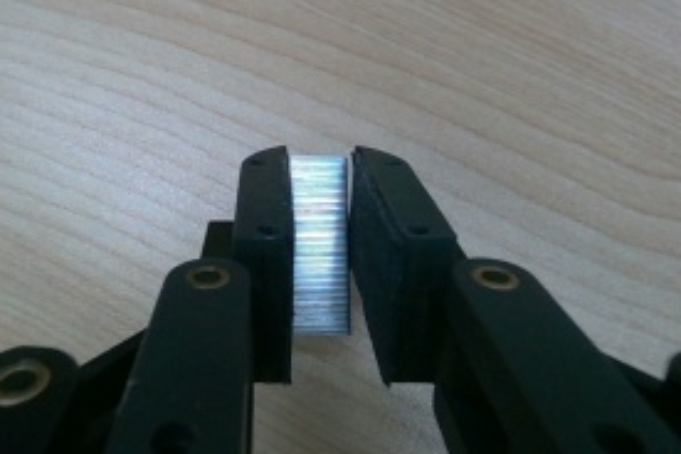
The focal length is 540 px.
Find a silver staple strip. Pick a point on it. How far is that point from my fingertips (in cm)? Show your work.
Where the fingertips would meet: pixel (317, 198), depth ≈ 11.2 cm
Silver staple strip: pixel (317, 171), depth ≈ 10.5 cm
Forward = object depth - fingertip depth = 10.5 - 11.2 = -0.7 cm
Right of the fingertips ≈ -0.1 cm
Down from the fingertips ≈ -0.6 cm
Distance = √(forward² + right² + down²) = √((-0.7)² + (-0.1)² + (-0.6)²) = 0.9 cm
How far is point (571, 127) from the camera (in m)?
0.13
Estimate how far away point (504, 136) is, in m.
0.13
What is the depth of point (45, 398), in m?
0.06
